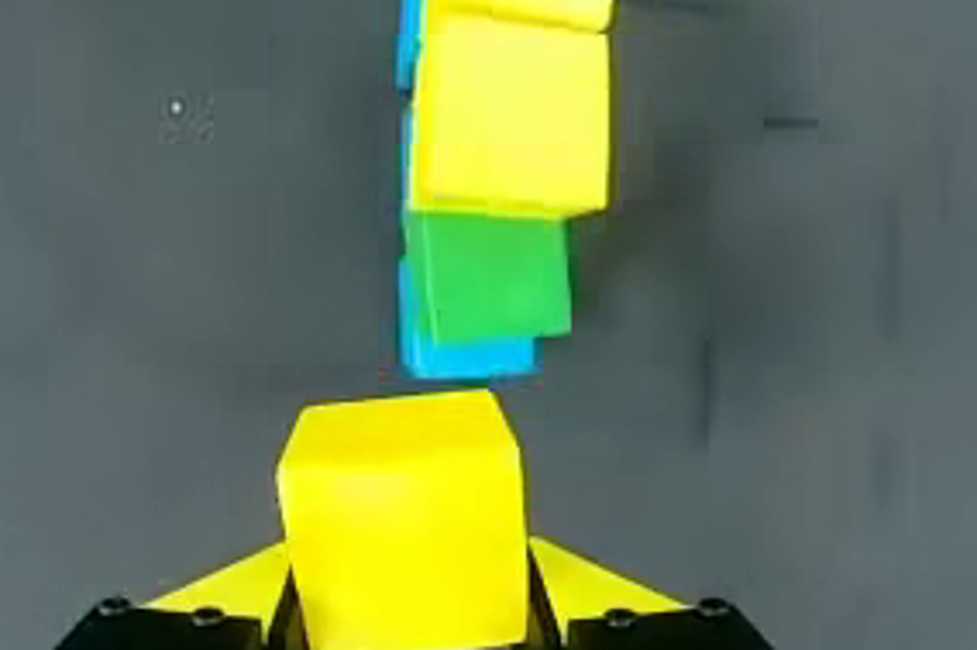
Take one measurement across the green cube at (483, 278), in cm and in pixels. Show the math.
Actual size ≈ 3.0 cm
Endpoints: (417, 278), (565, 278)
Apparent size = 565 − 417 = 148 px
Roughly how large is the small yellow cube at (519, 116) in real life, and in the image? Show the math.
Actual size ≈ 3.3 cm
Endpoints: (414, 108), (609, 124)
Apparent size = √((609 − 414)² + (124 − 108)²) = 196 px
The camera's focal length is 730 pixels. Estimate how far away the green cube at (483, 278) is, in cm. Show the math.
Depth = focal length × actual size ÷ apparent size = 730 × 3.0 ÷ 148 = 14.8 cm
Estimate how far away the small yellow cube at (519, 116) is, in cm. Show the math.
Depth = focal length × actual size ÷ apparent size = 730 × 3.3 ÷ 196 = 12.3 cm
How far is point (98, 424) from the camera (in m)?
0.190
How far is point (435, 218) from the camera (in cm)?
14.2
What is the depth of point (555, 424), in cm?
21.0
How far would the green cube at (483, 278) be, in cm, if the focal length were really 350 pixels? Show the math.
Depth = focal length × actual size ÷ apparent size = 350 × 3.0 ÷ 148 = 7.1 cm
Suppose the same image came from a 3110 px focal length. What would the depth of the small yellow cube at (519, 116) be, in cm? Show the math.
Depth = focal length × actual size ÷ apparent size = 3110 × 3.3 ÷ 196 = 52.4 cm
